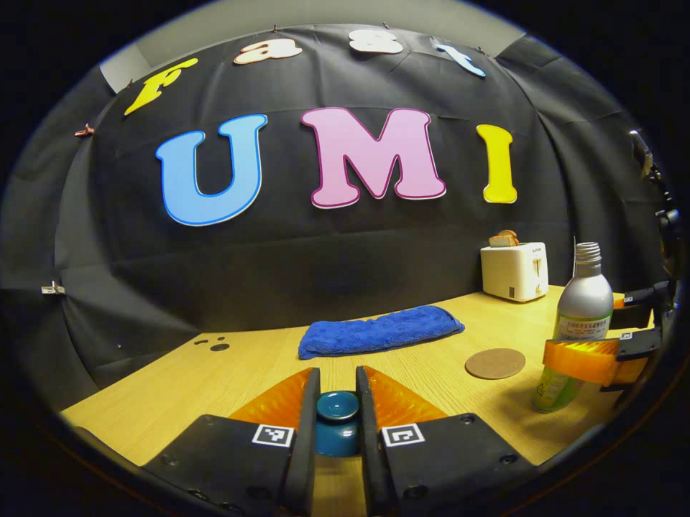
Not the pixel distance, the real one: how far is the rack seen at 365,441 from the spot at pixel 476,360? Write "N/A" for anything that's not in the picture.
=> N/A
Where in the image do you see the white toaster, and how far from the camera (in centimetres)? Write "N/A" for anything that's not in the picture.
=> 514,270, 49.4 cm
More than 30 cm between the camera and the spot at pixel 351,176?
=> yes
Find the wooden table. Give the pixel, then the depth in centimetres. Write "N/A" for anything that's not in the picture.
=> 201,388, 28.3 cm
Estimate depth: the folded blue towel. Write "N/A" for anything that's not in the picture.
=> roughly 46.9 cm
